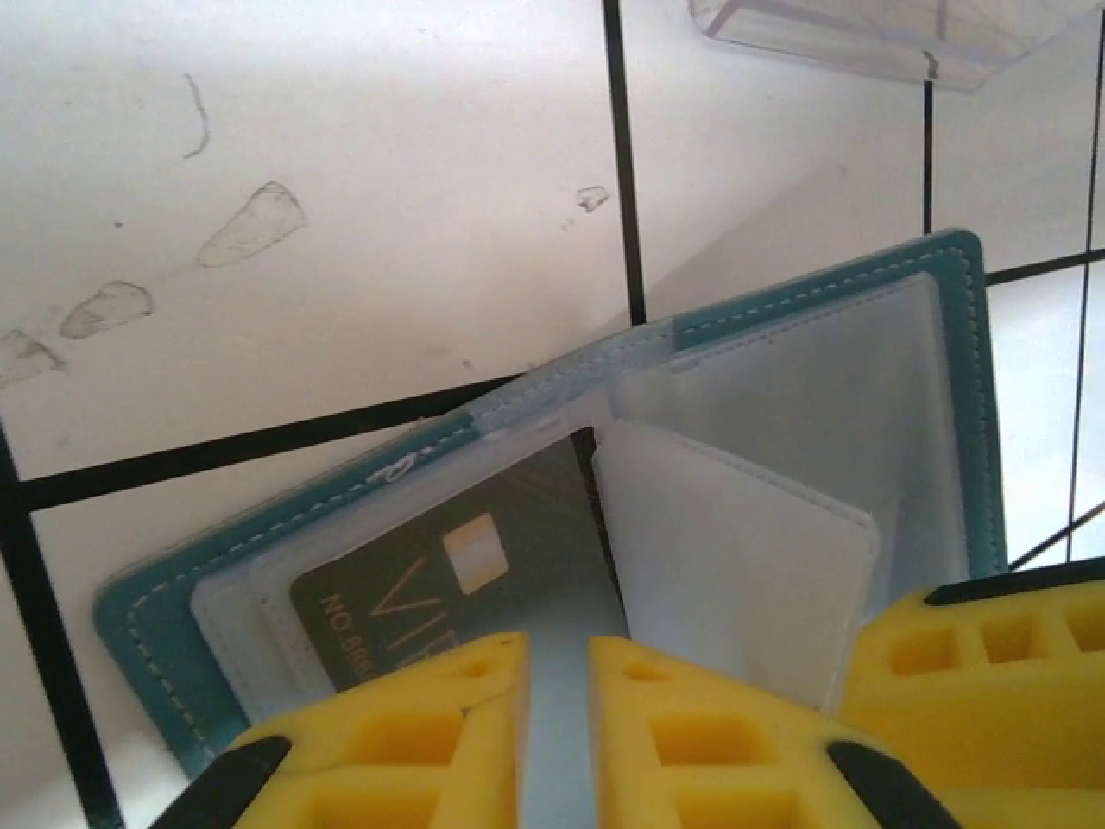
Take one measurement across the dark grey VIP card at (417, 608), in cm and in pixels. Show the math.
Real size ~ 4.9 cm
Opposite edges: (319, 658), (599, 518)
Size in pixels = sqrt((599 - 319)**2 + (658 - 518)**2) = 313 px
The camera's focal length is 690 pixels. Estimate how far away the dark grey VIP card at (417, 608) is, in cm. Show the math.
Depth = focal length * real size / size in pixels = 690 * 4.9 / 313 = 10.8 cm
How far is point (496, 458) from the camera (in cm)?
10.9
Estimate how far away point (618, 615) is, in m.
0.12
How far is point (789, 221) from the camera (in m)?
0.15
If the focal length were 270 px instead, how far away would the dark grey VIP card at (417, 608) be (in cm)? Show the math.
Depth = focal length * real size / size in pixels = 270 * 4.9 / 313 = 4.2 cm
